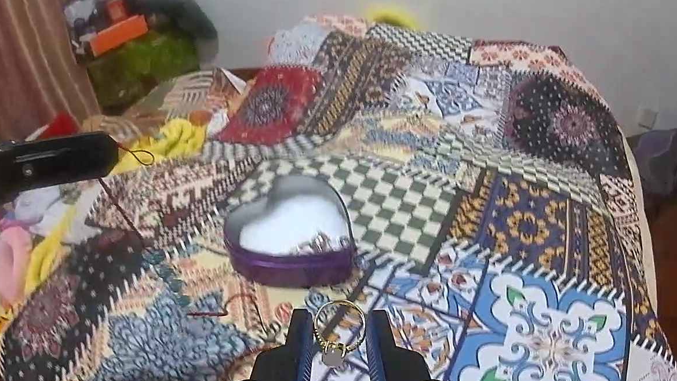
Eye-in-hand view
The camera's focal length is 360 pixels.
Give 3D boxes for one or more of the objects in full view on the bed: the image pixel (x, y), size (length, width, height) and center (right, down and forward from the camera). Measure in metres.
- purple heart-shaped box: [333, 267], [0.101, 0.092, 0.029], [-0.038, 0.034, 0.289] m

